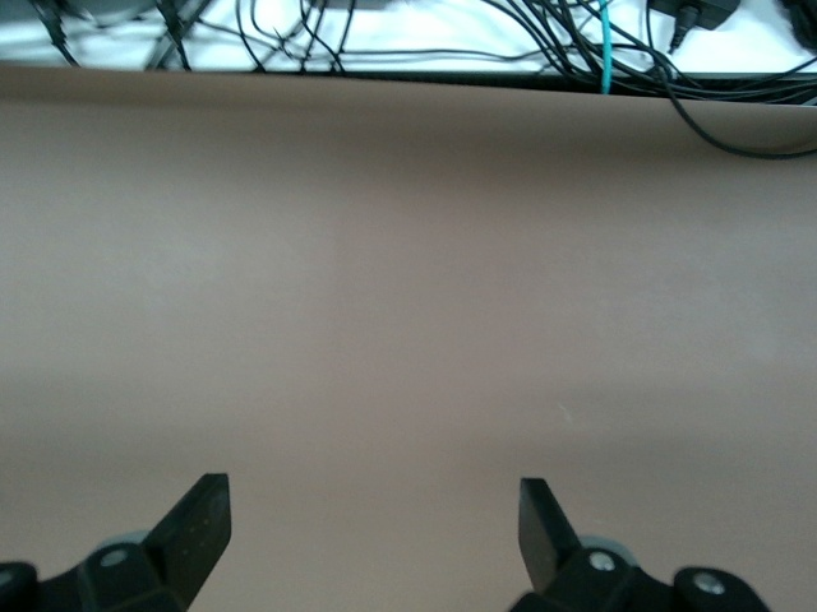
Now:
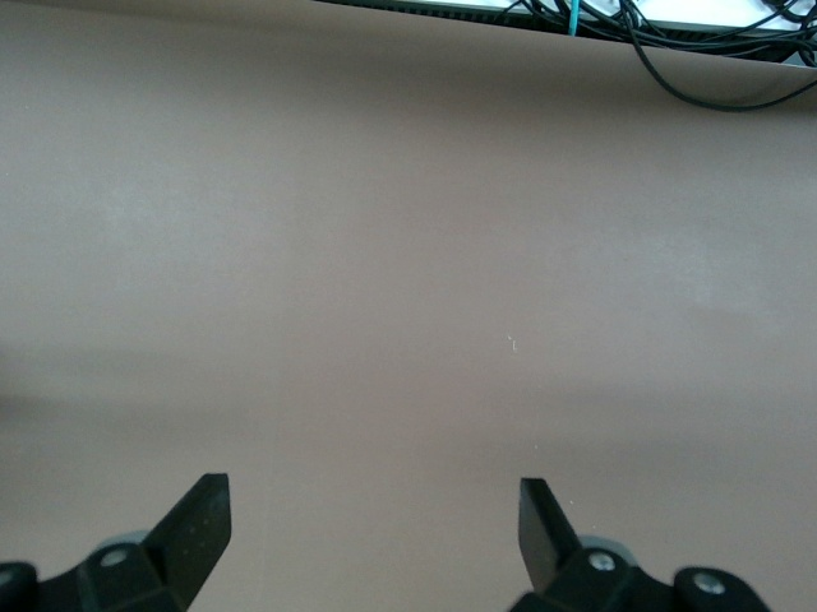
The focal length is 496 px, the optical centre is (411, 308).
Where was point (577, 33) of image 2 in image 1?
[610, 91]
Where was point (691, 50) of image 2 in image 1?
[729, 99]
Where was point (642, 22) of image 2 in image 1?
[677, 75]
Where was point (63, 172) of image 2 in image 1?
[101, 264]
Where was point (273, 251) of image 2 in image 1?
[314, 332]
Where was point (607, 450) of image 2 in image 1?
[674, 522]
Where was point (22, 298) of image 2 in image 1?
[64, 393]
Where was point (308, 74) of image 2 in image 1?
[341, 151]
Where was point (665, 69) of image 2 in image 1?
[705, 121]
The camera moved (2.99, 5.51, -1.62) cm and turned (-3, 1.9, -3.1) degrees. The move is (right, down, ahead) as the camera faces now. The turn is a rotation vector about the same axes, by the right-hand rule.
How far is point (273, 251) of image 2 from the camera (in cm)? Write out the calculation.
Same point in image 1: (314, 332)
Lens distortion: small
Without the rotation = (314, 332) rotated by (3, -1.9, 3.1) degrees = (296, 300)
Shift in y = 300 - 251 = 49 px
Pixels from centre = 300 - 308 = -8 px
Depth = (focal length * move down - pixels from centre * move ahead) / shift = (496 * 5.51 - (-8) * (-1.62)) / 49 = (2732.96 - 12.96) / 49 = 2720 / 49 = 55.5 cm
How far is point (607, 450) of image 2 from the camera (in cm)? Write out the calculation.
Same point in image 1: (674, 522)
Lens distortion: small
Without the rotation = (674, 522) rotated by (3, -1.9, 3.1) degrees = (637, 502)
Shift in y = 502 - 450 = 52 px
Pixels from centre = 502 - 308 = 194 px
Depth = (focal length * move down - pixels from centre * move ahead) / shift = (496 * 5.51 - 194 * (-1.62)) / 52 = (2732.96 - (-314.28)) / 52 = 3047.24 / 52 = 58.6 cm
